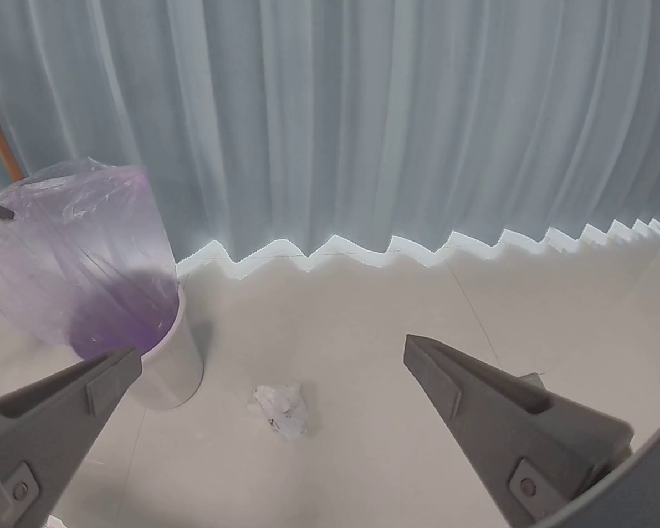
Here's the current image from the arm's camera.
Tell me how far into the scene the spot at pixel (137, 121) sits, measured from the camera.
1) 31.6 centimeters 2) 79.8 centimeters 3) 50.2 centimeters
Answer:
3)
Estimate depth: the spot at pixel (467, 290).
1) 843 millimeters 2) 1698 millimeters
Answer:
1)
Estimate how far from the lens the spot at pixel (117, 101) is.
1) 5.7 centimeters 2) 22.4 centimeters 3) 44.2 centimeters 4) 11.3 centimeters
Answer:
3)
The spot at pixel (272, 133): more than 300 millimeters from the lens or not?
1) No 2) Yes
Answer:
2)
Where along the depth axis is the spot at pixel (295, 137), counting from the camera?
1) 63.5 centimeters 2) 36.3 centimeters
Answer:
1)
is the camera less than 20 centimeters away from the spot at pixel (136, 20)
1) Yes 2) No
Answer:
2)
